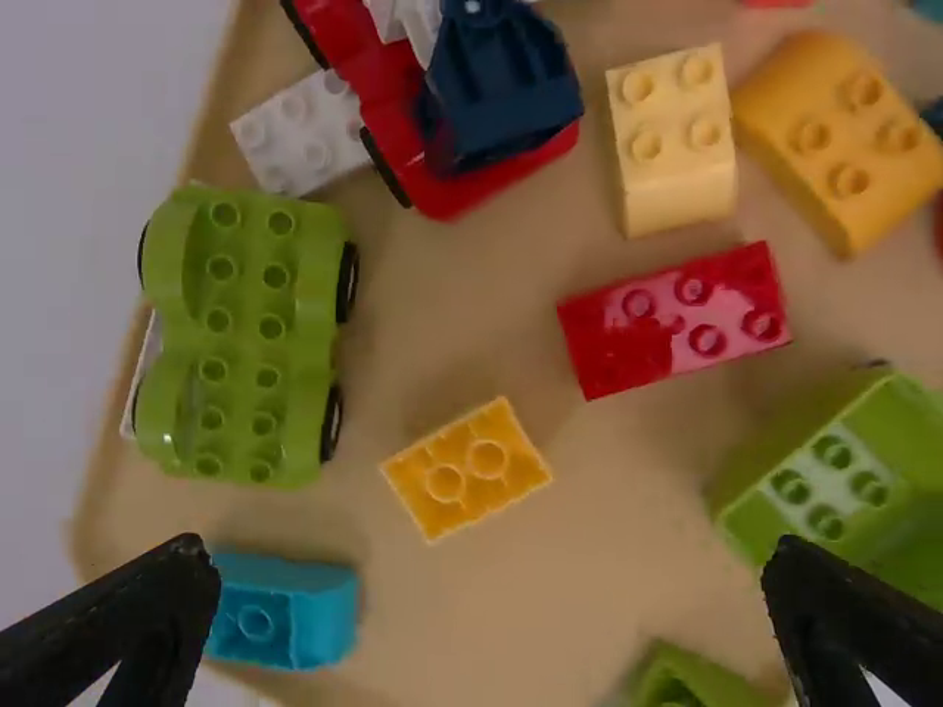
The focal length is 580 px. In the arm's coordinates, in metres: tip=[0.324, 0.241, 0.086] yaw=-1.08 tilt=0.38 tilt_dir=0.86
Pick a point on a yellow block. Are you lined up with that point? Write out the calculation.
Yellow block: pixel (460, 475)
Where the gripper would land: (527, 436)
Offset right in the picture ≈ -0.022 m
Offset up in the picture ≈ -0.013 m
Picture right, in the arm's axes = (cos(yaw), sin(yaw)) = (cos(-1.08), sin(-1.08)) = (0.471, -0.882)
Picture up, in the arm's axes = (-sin(yaw), cos(yaw)) = (0.882, 0.471)
Move = offset right × picture right + offset up × picture up = -0.022 × (0.471, -0.882) + (-0.013) × (0.882, 0.471) = (-0.022, 0.013) m
New position = tip + move = (0.324, 0.241) + (-0.022, 0.013) = (0.302, 0.254) m
Distance to move = √((-0.022)² + 0.013²) = 0.026 m
Lined up (within 0.02 m)? 0.026 ≥ 0.02, so no
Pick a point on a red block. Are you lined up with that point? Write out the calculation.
Red block: pixel (705, 312)
Where the gripper would land: (527, 436)
Offset right in the picture ≈ 0.053 m
Offset up in the picture ≈ 0.040 m
Picture right, in the arm's axes = (cos(yaw), sin(yaw)) = (cos(-1.08), sin(-1.08)) = (0.471, -0.882)
Picture up, in the arm's axes = (-sin(yaw), cos(yaw)) = (0.882, 0.471)
Move = offset right × picture right + offset up × picture up = 0.053 × (0.471, -0.882) + 0.040 × (0.882, 0.471) = (0.060, -0.028) m
New position = tip + move = (0.324, 0.241) + (0.060, -0.028) = (0.384, 0.213) m
Distance to move = √(0.060² + (-0.028)²) = 0.066 m
Lined up (within 0.02 m)? 0.066 ≥ 0.02, so no
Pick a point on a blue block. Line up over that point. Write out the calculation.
Blue block: pixel (286, 614)
Where the gripper would land: (527, 436)
Offset right in the picture ≈ -0.088 m
Offset up in the picture ≈ -0.069 m
Picture right, in the arm's axes = (cos(yaw), sin(yaw)) = (cos(-1.08), sin(-1.08)) = (0.471, -0.882)
Picture up, in the arm's axes = (-sin(yaw), cos(yaw)) = (0.882, 0.471)
Move = offset right × picture right + offset up × picture up = -0.088 × (0.471, -0.882) + (-0.069) × (0.882, 0.471) = (-0.102, 0.045) m
New position = tip + move = (0.324, 0.241) + (-0.102, 0.045) = (0.222, 0.286) m
Distance to move = √((-0.102)² + 0.045²) = 0.111 m
Already lined up (within 0.02 m)? 0.111 ≥ 0.02, so no
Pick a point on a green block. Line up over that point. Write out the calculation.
Green block: pixel (246, 271)
Where the gripper would land: (527, 436)
Offset right in the picture ≈ -0.087 m
Offset up in the picture ≈ 0.053 m
Picture right, in the arm's axes = (cos(yaw), sin(yaw)) = (cos(-1.08), sin(-1.08)) = (0.471, -0.882)
Picture up, in the arm's axes = (-sin(yaw), cos(yaw)) = (0.882, 0.471)
Move = offset right × picture right + offset up × picture up = -0.087 × (0.471, -0.882) + 0.053 × (0.882, 0.471) = (0.006, 0.102) m
New position = tip + move = (0.324, 0.241) + (0.006, 0.102) = (0.330, 0.343) m
Distance to move = √(0.006² + 0.102²) = 0.102 m
Already lined up (within 0.02 m)? 0.102 ≥ 0.02, so no
